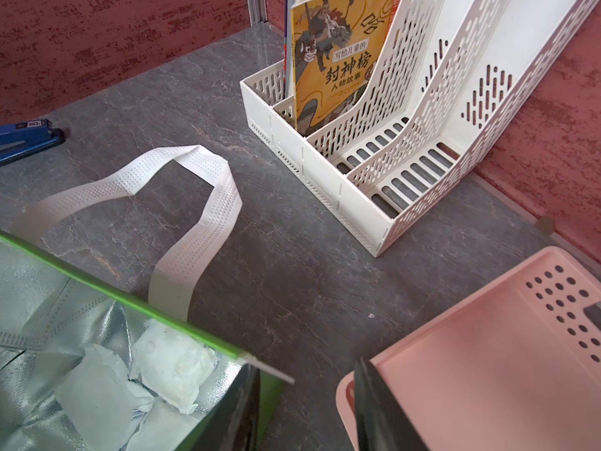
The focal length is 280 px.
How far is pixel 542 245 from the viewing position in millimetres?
399

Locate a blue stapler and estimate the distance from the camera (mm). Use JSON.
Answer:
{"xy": [4, 143], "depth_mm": 470}

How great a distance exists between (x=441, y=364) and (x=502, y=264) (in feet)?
0.54

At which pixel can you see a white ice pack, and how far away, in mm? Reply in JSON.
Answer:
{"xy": [172, 363], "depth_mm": 301}

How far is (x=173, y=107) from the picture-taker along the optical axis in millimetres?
553

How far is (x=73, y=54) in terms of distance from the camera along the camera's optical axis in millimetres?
563

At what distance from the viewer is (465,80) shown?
0.41m

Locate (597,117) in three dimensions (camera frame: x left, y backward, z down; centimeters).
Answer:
(-35.1, -32.3, -11.9)

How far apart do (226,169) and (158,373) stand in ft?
0.72

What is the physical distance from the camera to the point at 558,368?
323mm

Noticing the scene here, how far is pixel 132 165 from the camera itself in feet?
0.76

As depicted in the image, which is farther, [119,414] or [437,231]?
[437,231]

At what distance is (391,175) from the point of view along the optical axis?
0.46 meters

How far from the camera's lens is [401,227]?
374 mm

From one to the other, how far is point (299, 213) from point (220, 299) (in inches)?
6.35

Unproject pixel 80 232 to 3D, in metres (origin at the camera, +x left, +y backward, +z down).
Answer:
(0.330, -0.423, 0.009)

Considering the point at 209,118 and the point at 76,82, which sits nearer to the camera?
the point at 209,118

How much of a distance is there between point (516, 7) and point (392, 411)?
443mm

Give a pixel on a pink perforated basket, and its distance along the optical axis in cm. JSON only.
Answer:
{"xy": [513, 363], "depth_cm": 32.6}

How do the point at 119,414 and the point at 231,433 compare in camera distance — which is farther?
the point at 119,414
